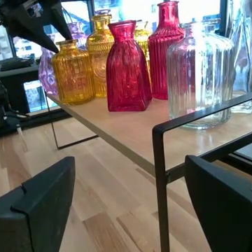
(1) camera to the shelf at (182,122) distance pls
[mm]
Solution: 162 mm
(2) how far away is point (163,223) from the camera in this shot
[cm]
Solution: 18.7 cm
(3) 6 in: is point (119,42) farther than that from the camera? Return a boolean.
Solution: true
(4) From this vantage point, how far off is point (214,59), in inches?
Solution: 8.2 in
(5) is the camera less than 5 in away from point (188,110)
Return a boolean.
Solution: false
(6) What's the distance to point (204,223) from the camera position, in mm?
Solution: 91 mm
